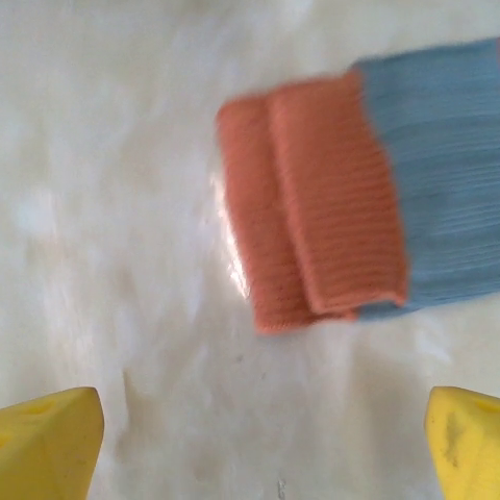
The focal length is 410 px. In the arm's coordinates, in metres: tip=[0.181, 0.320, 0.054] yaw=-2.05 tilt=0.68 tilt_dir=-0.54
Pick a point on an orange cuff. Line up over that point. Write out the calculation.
Orange cuff: pixel (309, 198)
Where the gripper would land: (257, 390)
Offset right in the picture ≈ 0.016 m
Offset up in the picture ≈ 0.060 m
Picture right, in the arm's axes = (cos(yaw), sin(yaw)) = (cos(-2.05), sin(-2.05)) = (-0.461, -0.887)
Picture up, in the arm's axes = (-sin(yaw), cos(yaw)) = (0.887, -0.461)
Move = offset right × picture right + offset up × picture up = 0.016 × (-0.461, -0.887) + 0.060 × (0.887, -0.461) = (0.046, -0.042) m
Goal = tip + move = (0.181, 0.320) + (0.046, -0.042) = (0.227, 0.278) m
Distance to move = √(0.046² + (-0.042)²) = 0.062 m
Lined up before the move (within 0.02 m)? 0.062 ≥ 0.02, so no
